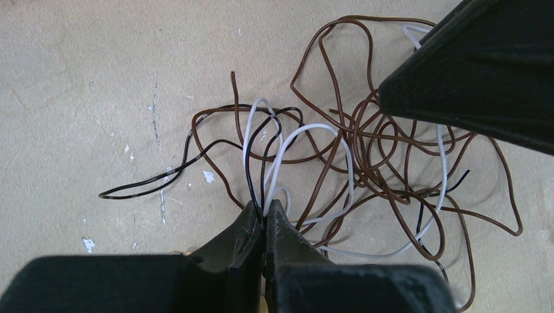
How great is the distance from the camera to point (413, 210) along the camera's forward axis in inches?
6.46

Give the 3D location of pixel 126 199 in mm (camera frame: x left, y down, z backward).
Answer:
(82, 21, -148)

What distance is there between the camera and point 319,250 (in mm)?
158

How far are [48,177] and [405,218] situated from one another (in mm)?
196

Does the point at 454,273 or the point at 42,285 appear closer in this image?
the point at 42,285

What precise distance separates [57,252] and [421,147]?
0.21 meters

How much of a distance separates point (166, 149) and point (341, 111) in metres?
0.10

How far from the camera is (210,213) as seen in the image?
0.15 meters

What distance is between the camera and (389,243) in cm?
16.3

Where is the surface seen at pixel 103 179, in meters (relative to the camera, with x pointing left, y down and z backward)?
(0.093, 0.011, -0.146)

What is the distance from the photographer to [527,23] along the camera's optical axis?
0.07 m

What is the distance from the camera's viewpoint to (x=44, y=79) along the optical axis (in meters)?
0.14

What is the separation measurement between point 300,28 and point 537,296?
218mm

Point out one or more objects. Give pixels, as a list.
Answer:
- brown cables [366,150]
- black cable [150,182]

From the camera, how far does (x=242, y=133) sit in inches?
6.08

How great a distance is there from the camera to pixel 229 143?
15.3 cm

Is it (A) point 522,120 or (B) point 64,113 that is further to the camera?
(B) point 64,113
